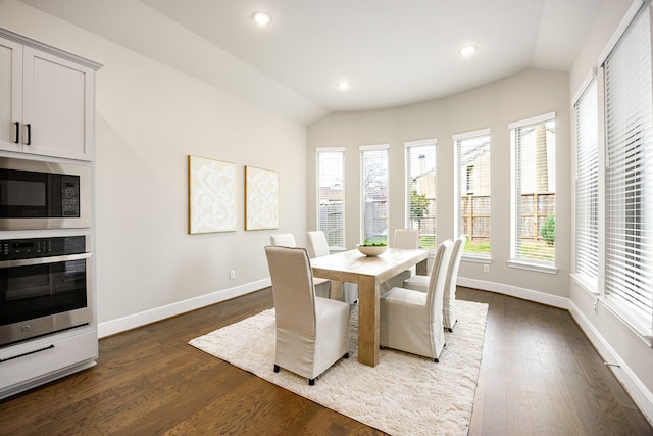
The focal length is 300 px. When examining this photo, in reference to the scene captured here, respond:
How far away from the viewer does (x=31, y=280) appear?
203 cm

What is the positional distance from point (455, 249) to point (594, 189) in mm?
1546

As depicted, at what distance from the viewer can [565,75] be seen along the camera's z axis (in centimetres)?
368

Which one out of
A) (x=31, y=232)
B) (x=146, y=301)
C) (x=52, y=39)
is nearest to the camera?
(x=31, y=232)

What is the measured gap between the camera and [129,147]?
3.11m

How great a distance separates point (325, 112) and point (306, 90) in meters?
0.98

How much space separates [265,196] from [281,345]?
2.90m

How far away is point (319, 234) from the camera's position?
401cm

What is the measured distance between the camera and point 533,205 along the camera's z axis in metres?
4.08

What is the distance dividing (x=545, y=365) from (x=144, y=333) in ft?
11.8

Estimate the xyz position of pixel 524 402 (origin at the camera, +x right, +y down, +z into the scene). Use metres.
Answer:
(1.25, 1.16, 1.90)

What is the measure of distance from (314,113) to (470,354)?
4429 mm

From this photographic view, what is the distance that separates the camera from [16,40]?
193cm

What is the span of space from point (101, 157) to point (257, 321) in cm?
225

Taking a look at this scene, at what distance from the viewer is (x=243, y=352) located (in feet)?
8.40

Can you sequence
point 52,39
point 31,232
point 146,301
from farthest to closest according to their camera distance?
point 146,301 → point 52,39 → point 31,232

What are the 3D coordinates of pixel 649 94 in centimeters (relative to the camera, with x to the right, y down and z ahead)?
(203, -78, 189)

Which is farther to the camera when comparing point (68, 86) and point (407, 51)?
point (407, 51)

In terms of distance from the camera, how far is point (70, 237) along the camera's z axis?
7.16ft

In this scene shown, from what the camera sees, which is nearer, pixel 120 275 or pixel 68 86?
pixel 68 86

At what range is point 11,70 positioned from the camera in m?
1.92

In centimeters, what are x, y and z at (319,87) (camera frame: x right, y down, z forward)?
(-10, -196, 451)

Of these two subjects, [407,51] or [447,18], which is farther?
[407,51]
